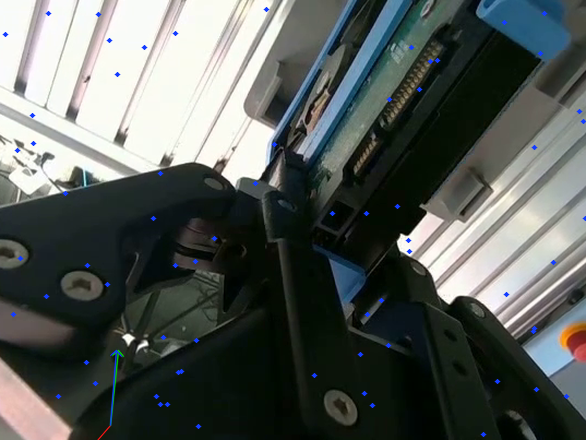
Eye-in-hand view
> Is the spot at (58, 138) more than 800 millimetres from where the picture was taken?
No.
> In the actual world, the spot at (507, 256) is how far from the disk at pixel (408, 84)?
357 millimetres.
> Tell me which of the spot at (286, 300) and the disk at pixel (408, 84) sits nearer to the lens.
The spot at (286, 300).
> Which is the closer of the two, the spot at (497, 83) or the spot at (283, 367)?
The spot at (283, 367).
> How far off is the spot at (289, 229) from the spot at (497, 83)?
59 millimetres.
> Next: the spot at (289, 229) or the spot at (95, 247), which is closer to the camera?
The spot at (95, 247).
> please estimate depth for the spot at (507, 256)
408 millimetres.
